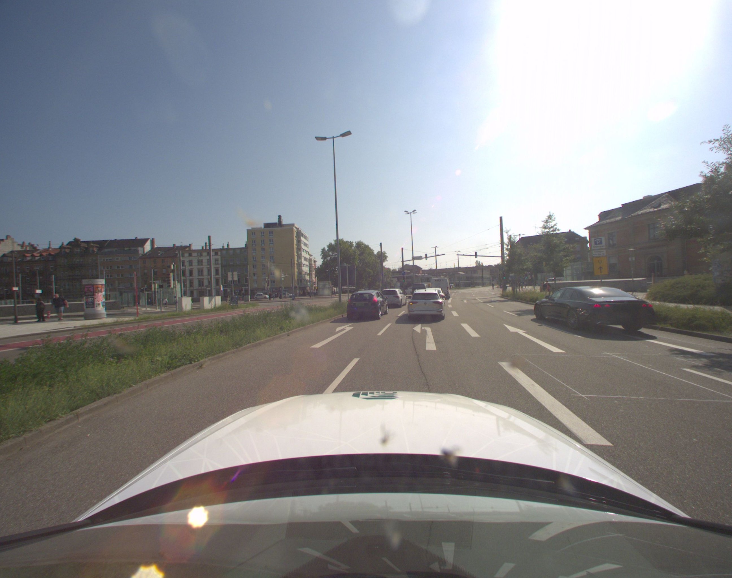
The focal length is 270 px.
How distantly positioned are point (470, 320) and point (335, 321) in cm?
617

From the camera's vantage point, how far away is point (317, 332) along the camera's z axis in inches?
381

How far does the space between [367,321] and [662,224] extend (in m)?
10.8

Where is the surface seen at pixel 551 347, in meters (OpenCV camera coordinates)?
(4.47, 1.46, 6.77)

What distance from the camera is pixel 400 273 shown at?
3983 cm

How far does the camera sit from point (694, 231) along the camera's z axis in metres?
7.99

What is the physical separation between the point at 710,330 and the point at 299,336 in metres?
12.1

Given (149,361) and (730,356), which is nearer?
(149,361)

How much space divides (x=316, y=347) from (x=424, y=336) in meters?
3.33

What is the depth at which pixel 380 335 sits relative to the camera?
8.94 meters

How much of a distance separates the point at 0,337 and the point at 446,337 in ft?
62.7

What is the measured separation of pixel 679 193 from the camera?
7.92 m

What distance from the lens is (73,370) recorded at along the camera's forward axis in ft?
12.6

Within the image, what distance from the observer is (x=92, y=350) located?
454cm

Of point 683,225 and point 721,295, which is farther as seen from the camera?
point 721,295

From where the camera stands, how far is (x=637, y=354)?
235 inches

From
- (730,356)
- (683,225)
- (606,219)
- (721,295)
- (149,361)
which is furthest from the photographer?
(606,219)

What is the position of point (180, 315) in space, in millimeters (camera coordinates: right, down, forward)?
(-13476, 1976, 19362)

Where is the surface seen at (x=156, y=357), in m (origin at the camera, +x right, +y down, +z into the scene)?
(-4.05, 1.31, 5.18)

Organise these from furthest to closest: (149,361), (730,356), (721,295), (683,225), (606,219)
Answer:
(606,219) > (721,295) > (683,225) > (730,356) > (149,361)

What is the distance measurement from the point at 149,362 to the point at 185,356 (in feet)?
1.86

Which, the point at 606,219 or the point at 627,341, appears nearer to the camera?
the point at 627,341

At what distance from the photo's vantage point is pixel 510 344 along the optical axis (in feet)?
23.3
